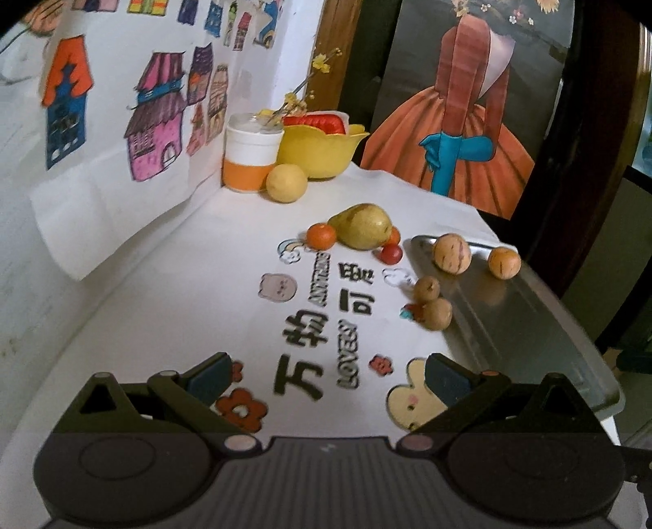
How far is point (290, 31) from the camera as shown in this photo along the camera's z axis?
47.7cm

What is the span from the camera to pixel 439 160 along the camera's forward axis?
2.782 feet

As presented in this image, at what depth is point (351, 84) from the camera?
723 mm

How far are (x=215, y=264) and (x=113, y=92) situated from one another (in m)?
0.18

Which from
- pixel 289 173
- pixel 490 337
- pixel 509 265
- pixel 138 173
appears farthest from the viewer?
pixel 289 173

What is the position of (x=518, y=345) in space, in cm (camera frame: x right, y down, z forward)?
(19.5, 6.5, 26.0)

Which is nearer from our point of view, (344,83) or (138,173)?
(138,173)

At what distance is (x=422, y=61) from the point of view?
2.176 feet

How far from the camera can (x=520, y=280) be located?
0.37 meters

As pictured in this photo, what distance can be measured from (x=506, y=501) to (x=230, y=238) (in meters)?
0.32

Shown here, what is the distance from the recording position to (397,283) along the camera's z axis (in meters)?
0.31

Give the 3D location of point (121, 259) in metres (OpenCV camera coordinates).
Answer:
(-0.175, -0.020, 0.212)

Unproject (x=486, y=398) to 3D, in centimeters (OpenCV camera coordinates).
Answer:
(5.0, 3.6, 8.1)

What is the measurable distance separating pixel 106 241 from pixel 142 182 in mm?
65

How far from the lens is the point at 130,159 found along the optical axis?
0.18 meters

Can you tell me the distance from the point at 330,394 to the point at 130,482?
0.15m

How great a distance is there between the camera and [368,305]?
270 millimetres

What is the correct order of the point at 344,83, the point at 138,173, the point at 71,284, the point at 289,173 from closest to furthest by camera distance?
the point at 71,284, the point at 138,173, the point at 289,173, the point at 344,83

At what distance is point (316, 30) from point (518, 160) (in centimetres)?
76.4

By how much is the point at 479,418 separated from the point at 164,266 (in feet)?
0.87

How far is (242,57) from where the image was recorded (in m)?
0.33

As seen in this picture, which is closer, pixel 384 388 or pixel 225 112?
pixel 384 388

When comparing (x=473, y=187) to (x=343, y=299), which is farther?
(x=473, y=187)
